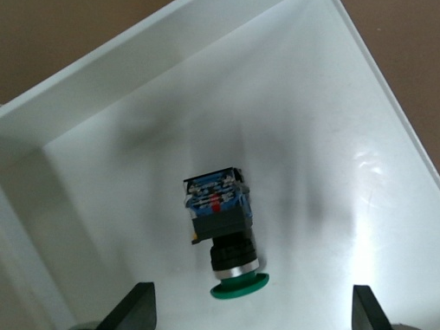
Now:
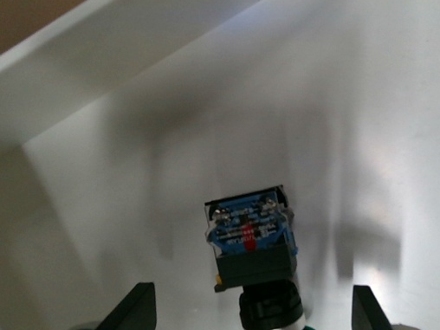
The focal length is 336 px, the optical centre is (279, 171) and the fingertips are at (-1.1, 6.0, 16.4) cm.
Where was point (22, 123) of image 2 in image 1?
[46, 130]
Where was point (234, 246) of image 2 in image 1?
[204, 210]
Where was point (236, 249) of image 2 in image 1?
[206, 211]
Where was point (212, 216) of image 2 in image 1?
[189, 190]
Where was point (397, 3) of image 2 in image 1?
[316, 39]
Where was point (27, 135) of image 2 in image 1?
[46, 140]
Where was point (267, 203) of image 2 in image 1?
[227, 178]
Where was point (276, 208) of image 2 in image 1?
[234, 182]
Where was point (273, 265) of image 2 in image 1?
[232, 221]
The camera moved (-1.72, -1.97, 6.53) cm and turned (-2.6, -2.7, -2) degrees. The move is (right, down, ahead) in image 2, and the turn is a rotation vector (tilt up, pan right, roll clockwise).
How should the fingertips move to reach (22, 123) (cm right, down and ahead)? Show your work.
Match in image 1: (46, 130)
Lens distortion: small
Without the rotation = (46, 130) rotated by (2.6, 2.7, 2) degrees = (69, 108)
Parallax in x = 69 - 22 = 47 px
Pixels from centre = 69 - 279 = -210 px
Depth = (focal length × move right - pixels from centre × move ahead) / parallax = (336 × (-1.72) - (-210) × 6.53) / 47 = (-577.92 - (-1371.3)) / 47 = 793.38 / 47 = 16.9 cm
Right of the camera ≈ -13.1 cm
Down from the camera ≈ -2.4 cm
From the fingertips = (right, down, depth) - fingertips = (-13.1, -2.4, 16.9) - (-1.1, 6.0, 16.4) = (-12.0, -8.4, 0.5) cm
Would the fingertips close on that exact spot? no
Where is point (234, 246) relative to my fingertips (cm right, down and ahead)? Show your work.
Match in image 1: (204, 210)
Lens distortion: small
Without the rotation = (204, 210) rotated by (2.6, 2.7, 2) degrees = (220, 192)
Parallax in y = 192 - 246 = -54 px
Pixels from centre = 192 - 171 = 21 px
Depth = (focal length × move down - pixels from centre × move ahead) / parallax = (336 × (-1.97) - 21 × 6.53) / (-54) = (-661.92 - 137.13) / (-54) = -799.05 / (-54) = 14.8 cm
Right of the camera = (x - centre x) × depth / focal length = (234 - 279) × 14.8 / 336 = -2.0 cm
Down from the camera = (y - centre y) × depth / focal length = (246 - 171) × 14.8 / 336 = 3.3 cm
From the fingertips = (right, down, depth) - fingertips = (-2.0, 3.3, 14.8) - (-1.1, 6.0, 16.4) = (-0.9, -2.7, -1.6) cm
Would the fingertips close on that exact spot? no
